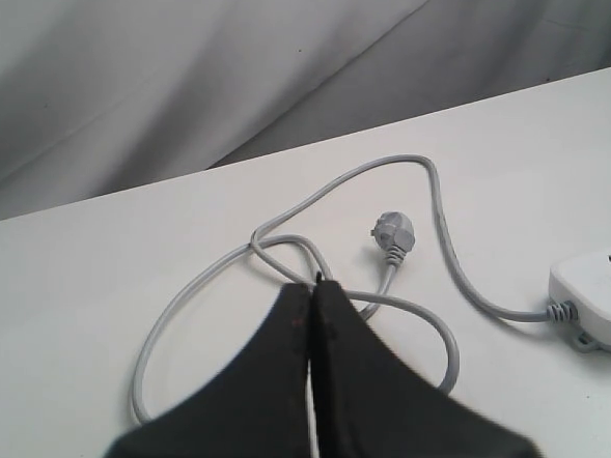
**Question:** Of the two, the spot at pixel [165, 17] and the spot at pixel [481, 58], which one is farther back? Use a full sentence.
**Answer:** Between the spot at pixel [481, 58] and the spot at pixel [165, 17], the one that lies farther from the camera is the spot at pixel [481, 58].

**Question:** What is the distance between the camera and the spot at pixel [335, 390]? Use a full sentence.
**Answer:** The image puts the spot at pixel [335, 390] at a depth of 8.2 cm.

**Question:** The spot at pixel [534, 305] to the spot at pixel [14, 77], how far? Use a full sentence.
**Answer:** The real-world distance between the spot at pixel [534, 305] and the spot at pixel [14, 77] is approximately 79.6 cm.

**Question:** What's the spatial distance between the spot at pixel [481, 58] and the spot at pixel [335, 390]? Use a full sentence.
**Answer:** In the real scene, the spot at pixel [481, 58] and the spot at pixel [335, 390] are separated by 94.6 cm, point to point.

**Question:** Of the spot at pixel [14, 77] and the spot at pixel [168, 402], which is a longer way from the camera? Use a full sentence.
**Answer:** Depth comparison of the spot at pixel [14, 77] and the spot at pixel [168, 402]: the farther is the spot at pixel [14, 77].

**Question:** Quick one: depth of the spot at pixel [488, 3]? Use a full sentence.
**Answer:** The camera depth at the spot at pixel [488, 3] is 85.5 cm.

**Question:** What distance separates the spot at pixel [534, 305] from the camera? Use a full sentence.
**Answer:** The image puts the spot at pixel [534, 305] at a depth of 37.4 cm.

